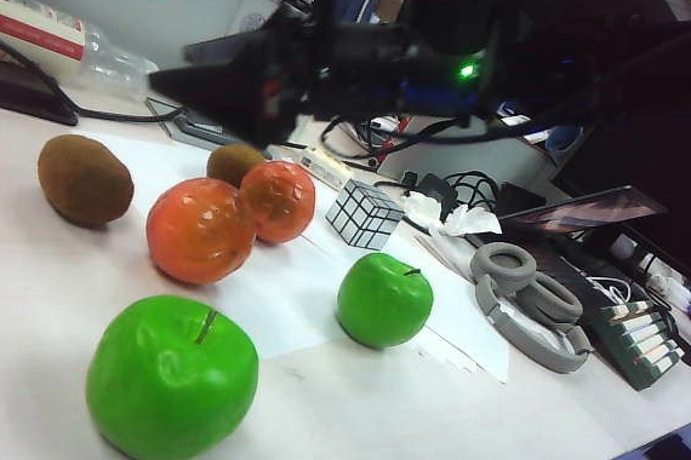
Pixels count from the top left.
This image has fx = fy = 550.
To pan the camera from the white power strip toward the kiwi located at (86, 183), which way should it not turn, left or right? -> right
Which side of the white power strip, left or right from the camera's view, is nearer to the kiwi for a hand to reach in? -> left
If the rule is 'grab the kiwi unless it is closer to the camera than the white power strip', should the kiwi be grabbed? -> no
If a radar at the camera scanned the scene, which of the white power strip or the kiwi would give the shorter echo delay? -> the kiwi
